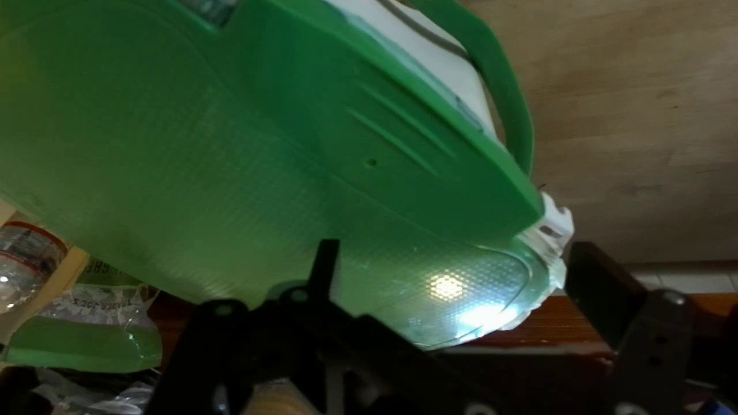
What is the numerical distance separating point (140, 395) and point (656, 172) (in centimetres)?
61.0

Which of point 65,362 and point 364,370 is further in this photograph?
point 65,362

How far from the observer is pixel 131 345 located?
401 mm

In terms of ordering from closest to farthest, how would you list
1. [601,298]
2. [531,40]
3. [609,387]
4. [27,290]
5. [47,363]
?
[609,387], [601,298], [531,40], [47,363], [27,290]

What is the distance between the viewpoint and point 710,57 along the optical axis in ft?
1.098

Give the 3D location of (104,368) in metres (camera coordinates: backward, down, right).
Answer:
(-0.398, 0.150, -0.252)

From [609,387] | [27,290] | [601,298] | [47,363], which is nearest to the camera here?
[609,387]

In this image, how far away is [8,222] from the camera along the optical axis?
43.4cm

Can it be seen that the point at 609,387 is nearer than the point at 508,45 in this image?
Yes

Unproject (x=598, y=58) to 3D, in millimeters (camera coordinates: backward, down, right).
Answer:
(-345, -123, 184)

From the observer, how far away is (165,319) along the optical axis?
1.486 ft

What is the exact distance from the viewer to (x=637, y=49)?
336 millimetres

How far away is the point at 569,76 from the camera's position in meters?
0.359

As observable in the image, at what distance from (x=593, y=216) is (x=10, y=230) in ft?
2.021

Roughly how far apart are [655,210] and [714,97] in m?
0.144

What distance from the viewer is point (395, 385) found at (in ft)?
0.254

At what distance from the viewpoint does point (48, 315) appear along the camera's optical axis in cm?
40.4

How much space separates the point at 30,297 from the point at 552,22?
0.544 metres

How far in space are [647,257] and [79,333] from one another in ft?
2.071

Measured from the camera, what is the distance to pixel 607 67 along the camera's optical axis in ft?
1.147

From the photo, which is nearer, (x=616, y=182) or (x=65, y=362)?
(x=65, y=362)

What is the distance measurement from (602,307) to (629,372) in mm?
62

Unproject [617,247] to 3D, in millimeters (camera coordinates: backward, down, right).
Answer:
(-517, 47, 299)
